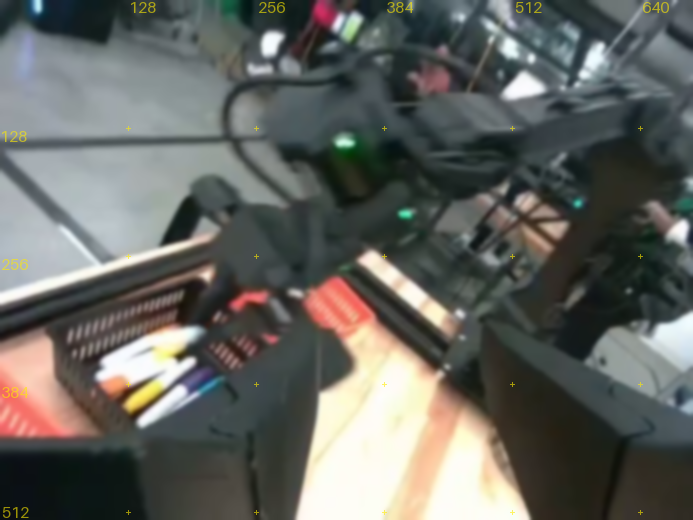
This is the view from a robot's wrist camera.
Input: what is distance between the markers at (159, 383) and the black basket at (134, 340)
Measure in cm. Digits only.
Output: 5.4
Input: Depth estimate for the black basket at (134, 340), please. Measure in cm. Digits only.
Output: 42.0
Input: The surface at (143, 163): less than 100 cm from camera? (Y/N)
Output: N
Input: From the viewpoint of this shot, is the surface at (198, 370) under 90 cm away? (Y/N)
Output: Y
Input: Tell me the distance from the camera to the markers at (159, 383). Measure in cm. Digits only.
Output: 39.0
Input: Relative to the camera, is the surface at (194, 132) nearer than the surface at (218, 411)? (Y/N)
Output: N
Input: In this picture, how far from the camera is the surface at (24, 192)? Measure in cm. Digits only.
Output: 175.5
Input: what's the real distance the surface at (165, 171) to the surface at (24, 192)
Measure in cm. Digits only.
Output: 74.2
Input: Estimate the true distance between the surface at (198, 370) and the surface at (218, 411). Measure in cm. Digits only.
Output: 38.9
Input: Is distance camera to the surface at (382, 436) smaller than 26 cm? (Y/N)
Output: N
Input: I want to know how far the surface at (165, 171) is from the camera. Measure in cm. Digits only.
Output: 241.5
